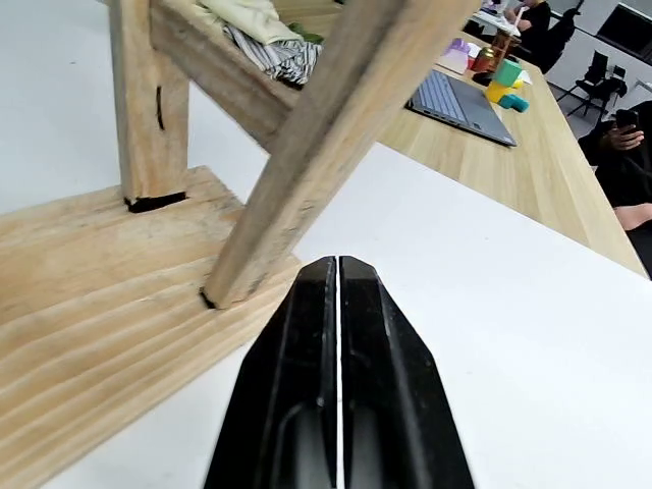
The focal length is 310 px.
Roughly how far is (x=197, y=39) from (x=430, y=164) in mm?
426

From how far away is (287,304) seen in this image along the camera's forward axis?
7.2 cm

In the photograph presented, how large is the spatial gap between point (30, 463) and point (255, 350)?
0.462 feet

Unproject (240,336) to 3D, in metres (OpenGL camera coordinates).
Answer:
(-0.057, -0.051, -0.190)

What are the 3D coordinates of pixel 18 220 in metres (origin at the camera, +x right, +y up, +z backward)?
(-0.198, 0.021, -0.193)

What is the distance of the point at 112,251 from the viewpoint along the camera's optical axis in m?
0.197

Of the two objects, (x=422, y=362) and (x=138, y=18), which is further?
(x=138, y=18)

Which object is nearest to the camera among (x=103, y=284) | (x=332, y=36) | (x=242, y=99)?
(x=332, y=36)

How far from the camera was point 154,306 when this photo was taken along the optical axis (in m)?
0.183

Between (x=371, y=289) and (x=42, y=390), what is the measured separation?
16.6cm

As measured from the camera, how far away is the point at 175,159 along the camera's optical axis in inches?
8.15

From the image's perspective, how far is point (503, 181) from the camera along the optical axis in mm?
539

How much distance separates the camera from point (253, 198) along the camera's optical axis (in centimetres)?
13.9

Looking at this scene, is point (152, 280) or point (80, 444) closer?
point (80, 444)

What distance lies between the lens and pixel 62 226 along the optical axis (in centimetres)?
19.9

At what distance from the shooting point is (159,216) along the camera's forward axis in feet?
0.748

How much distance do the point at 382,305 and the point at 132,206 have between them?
217 millimetres

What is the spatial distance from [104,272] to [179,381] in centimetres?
8.2

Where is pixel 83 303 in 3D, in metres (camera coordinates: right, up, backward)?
(-0.138, -0.027, -0.171)

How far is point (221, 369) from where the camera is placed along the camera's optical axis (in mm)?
178

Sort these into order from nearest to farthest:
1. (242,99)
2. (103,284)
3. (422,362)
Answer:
(422,362)
(242,99)
(103,284)

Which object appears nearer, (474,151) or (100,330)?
(100,330)

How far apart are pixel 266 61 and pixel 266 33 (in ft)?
0.161
